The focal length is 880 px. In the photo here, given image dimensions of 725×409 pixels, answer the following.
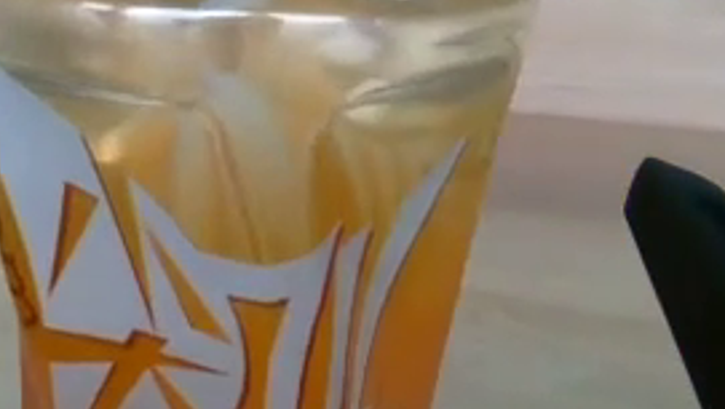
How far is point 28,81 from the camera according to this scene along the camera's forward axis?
7.8 cm

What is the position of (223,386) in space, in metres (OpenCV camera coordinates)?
(-0.015, 0.019, 0.090)

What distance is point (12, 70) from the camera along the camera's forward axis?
0.08m

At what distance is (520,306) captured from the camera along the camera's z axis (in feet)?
1.09

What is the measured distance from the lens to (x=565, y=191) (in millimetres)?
420

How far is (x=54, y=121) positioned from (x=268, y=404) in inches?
1.45

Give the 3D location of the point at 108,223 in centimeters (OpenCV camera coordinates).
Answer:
(-2.4, 0.2, 8.1)

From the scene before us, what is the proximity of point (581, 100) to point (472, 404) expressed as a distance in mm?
273

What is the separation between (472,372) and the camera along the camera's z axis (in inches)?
11.56

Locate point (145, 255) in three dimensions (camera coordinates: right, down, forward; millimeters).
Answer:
(-21, 5, 82)

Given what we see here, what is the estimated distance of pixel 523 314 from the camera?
327mm

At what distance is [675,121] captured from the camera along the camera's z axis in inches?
19.97

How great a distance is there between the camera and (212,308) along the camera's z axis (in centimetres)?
8.5

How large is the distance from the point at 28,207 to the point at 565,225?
329 mm

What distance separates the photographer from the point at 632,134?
0.48m
